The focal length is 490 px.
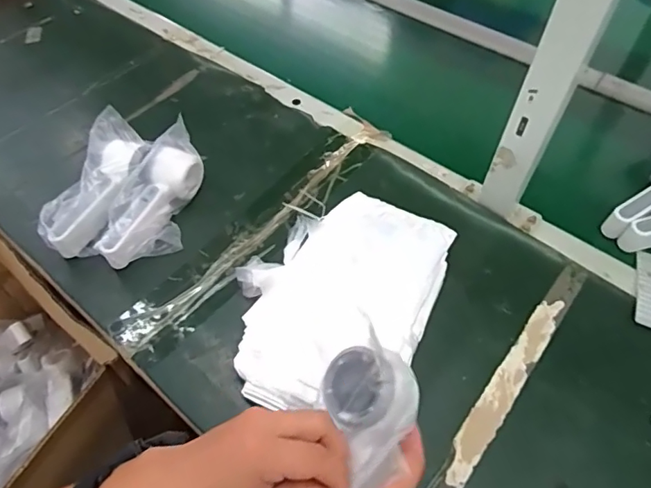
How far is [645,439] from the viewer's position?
1.548 feet

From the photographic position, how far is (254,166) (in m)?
0.669

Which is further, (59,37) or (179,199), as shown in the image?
(59,37)

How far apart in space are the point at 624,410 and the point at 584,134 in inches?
30.70

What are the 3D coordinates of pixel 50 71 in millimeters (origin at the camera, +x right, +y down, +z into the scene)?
(-457, -287, 794)

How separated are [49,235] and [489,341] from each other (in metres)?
0.494

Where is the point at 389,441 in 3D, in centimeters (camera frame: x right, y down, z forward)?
(4.5, 14.0, 36.0)

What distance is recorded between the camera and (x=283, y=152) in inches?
26.92

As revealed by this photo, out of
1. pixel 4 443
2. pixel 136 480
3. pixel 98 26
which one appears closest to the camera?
pixel 136 480

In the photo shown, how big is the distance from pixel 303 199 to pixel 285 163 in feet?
0.279

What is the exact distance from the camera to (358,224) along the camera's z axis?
0.558 metres

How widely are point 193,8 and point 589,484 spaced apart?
172.6 centimetres

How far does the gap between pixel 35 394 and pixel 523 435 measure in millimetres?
787

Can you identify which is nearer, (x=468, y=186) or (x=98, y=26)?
(x=468, y=186)

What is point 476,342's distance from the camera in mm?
531

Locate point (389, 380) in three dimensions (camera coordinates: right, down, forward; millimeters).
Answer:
(45, 97, 360)

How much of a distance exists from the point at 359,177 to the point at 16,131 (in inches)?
20.12

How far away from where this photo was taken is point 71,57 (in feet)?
2.674

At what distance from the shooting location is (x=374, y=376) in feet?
1.178

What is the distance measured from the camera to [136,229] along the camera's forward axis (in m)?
0.557

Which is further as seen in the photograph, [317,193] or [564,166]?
[564,166]

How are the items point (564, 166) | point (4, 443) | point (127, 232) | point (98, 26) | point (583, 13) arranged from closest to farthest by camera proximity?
1. point (583, 13)
2. point (127, 232)
3. point (4, 443)
4. point (98, 26)
5. point (564, 166)

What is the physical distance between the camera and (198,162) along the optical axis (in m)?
0.619
